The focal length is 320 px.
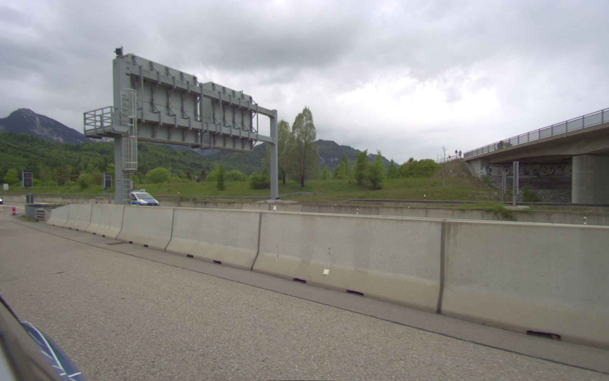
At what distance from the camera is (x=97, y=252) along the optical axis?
8428mm

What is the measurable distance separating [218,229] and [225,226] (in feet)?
0.90

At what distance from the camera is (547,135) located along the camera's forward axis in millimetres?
36213

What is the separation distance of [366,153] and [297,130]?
13.4 m

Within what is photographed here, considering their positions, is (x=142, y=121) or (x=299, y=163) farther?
(x=299, y=163)

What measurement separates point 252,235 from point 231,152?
892 inches

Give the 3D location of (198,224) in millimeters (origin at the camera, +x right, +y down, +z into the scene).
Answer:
(-2487, 840, 7748)

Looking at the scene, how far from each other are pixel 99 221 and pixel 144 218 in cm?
415

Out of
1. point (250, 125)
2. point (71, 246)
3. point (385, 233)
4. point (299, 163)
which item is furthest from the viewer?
point (299, 163)

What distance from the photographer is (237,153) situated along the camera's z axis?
28793 millimetres

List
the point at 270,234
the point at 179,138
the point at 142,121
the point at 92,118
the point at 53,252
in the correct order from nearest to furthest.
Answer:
the point at 270,234, the point at 53,252, the point at 92,118, the point at 142,121, the point at 179,138

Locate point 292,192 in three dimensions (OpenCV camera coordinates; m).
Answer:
(-1.34, 0.56, 57.27)

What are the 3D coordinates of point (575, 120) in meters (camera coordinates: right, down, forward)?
(27.48, -6.70, 31.55)

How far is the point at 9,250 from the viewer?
28.8 feet

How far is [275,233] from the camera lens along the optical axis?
5.96 m

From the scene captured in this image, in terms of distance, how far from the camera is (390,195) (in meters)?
47.6

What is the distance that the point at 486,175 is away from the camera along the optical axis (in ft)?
186

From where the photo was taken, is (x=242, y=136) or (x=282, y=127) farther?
(x=282, y=127)

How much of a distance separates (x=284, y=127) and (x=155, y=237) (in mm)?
59184

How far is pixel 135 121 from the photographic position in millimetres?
18344

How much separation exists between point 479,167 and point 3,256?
64.4 metres

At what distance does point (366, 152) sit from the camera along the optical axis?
194 feet
